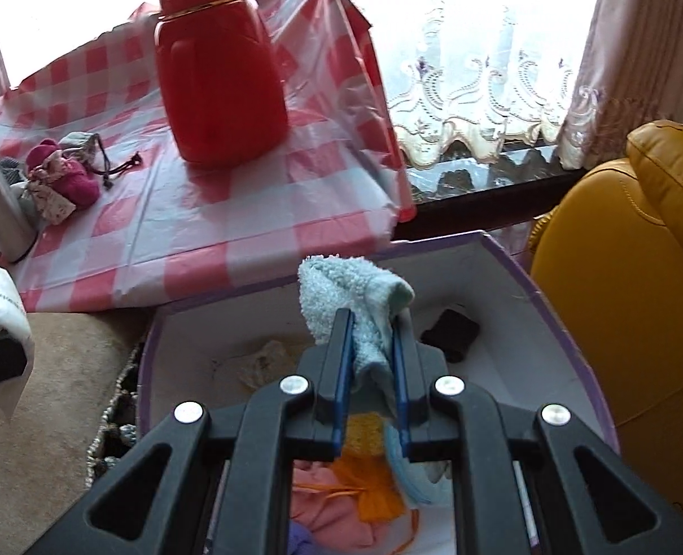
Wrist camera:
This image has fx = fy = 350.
What distance is there between point x=551, y=2 and point x=368, y=288?
A) 1618mm
B) 416mm
C) 1029mm
D) 654mm
Answer:
C
Which is farther out, point x=127, y=258 or point x=551, y=2?
A) point x=551, y=2
B) point x=127, y=258
Answer:
A
Point x=647, y=260 is how far from point x=315, y=145?
A) 245mm
B) 136mm
C) 443mm
Answer:
C
which one closer to camera, point x=647, y=260 or point x=359, y=523?
A) point x=359, y=523
B) point x=647, y=260
Answer:
A
